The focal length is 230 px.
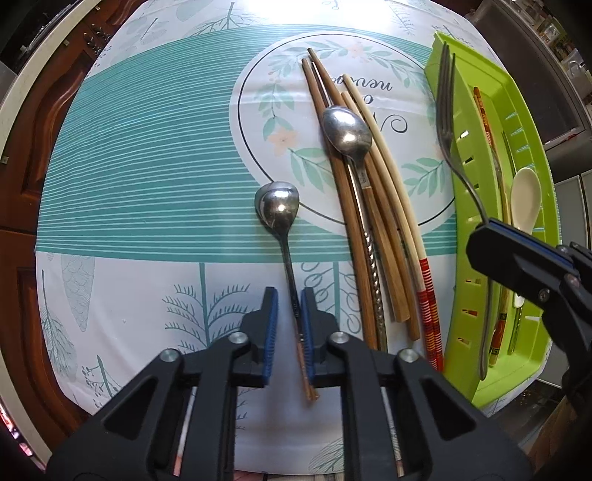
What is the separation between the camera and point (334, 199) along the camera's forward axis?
139mm

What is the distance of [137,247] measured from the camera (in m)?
0.134

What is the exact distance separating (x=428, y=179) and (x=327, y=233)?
0.289ft

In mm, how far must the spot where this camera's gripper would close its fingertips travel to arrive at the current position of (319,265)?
24

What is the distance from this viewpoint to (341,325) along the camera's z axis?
0.425 ft

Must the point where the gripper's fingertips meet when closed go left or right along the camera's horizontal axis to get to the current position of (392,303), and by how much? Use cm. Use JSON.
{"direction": "right", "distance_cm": 6.3}

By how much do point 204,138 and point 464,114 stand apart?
0.190 metres

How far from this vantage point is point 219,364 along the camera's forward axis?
0.063 meters

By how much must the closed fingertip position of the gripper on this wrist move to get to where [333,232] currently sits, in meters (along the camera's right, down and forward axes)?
(0.026, -0.035, 0.006)

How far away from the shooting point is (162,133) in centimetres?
14.5

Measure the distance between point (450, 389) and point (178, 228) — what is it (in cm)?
16.2

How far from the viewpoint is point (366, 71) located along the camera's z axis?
153 mm

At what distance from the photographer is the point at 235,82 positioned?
0.150 m

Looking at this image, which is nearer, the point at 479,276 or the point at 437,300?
the point at 479,276

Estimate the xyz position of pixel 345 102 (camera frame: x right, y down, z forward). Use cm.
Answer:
(4.0, -9.5, 14.4)

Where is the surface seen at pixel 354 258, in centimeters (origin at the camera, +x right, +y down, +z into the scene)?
(3.8, 1.6, 13.1)

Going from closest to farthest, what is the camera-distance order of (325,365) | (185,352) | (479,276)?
(325,365) → (479,276) → (185,352)

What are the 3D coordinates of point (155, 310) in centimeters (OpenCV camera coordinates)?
(-9.1, 5.3, 12.9)

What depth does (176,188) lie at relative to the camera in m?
0.139

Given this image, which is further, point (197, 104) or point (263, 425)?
point (197, 104)

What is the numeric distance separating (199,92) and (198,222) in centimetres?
10.9

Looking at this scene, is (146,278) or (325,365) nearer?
(325,365)

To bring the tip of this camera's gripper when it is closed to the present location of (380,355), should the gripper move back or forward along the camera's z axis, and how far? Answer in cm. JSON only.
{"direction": "back", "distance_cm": 5.8}

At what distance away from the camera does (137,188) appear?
14.0 cm

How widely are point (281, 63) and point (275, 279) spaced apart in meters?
0.171

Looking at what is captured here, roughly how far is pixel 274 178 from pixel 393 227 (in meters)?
0.080

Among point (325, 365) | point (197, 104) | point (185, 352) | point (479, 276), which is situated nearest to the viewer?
point (325, 365)
